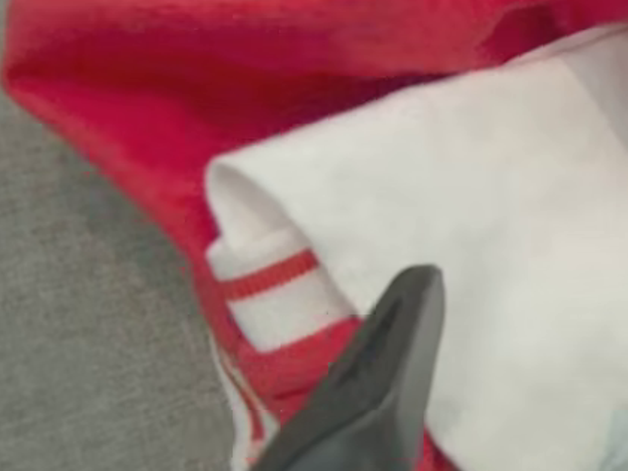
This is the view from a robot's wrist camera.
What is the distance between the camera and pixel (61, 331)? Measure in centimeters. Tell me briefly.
From the lens, pixel (61, 331) is about 15.4 cm away.
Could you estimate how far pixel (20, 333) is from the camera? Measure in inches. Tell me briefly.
The z-distance from the camera to pixel (20, 333) is 6.0 in.
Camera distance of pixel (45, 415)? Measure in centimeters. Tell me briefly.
The camera sees pixel (45, 415) at a depth of 14.7 cm.
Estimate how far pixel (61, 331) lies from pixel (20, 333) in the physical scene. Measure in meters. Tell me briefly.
distance from pixel (20, 333) to pixel (61, 331) is roughly 0.006 m
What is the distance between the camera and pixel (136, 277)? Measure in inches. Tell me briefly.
Pixel (136, 277) is at a depth of 6.4 in.
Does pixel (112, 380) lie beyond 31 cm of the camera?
no
